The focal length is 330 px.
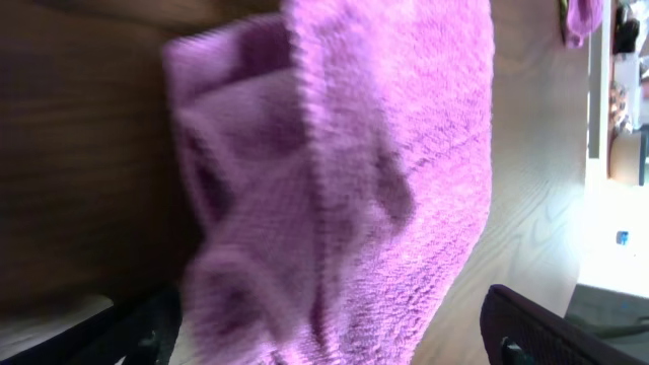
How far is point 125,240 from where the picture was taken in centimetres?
8.8

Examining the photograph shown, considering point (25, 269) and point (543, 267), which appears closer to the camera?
point (25, 269)

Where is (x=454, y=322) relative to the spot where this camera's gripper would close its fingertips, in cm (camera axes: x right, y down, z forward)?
(9.8, 7.3, 15.5)

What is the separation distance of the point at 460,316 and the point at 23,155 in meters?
0.277

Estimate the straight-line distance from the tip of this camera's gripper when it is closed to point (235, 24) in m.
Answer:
0.092

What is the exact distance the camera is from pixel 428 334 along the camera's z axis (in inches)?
8.58

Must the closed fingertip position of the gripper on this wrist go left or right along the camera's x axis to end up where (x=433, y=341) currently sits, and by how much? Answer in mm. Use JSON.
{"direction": "right", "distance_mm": 74}

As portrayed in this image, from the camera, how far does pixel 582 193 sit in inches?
28.61

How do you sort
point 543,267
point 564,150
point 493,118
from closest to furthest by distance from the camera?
point 493,118
point 543,267
point 564,150

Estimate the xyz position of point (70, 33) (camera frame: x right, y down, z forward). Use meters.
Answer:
(-0.061, -0.036, 0.078)

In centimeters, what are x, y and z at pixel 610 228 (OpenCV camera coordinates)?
(286.3, 46.0, 328.5)

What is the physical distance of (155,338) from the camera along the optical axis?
8.4cm

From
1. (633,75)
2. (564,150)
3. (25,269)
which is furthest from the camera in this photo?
(633,75)

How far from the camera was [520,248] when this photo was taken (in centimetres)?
37.3

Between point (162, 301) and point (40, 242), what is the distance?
3.1 cm

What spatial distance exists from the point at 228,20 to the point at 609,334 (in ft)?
7.143

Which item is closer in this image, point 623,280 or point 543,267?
point 543,267

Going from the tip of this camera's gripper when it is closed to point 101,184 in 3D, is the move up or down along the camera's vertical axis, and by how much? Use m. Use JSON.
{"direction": "up", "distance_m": 0.033}

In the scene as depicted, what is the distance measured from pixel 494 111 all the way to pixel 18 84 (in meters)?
0.309

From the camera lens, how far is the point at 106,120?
8.4 centimetres

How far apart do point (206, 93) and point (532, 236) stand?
0.446 m

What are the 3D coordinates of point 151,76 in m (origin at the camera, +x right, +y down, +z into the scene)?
(-0.049, -0.030, 0.091)

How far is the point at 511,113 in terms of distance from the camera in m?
0.326

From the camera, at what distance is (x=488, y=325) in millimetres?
91

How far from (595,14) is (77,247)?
664mm

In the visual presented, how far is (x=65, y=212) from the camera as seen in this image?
0.079 m
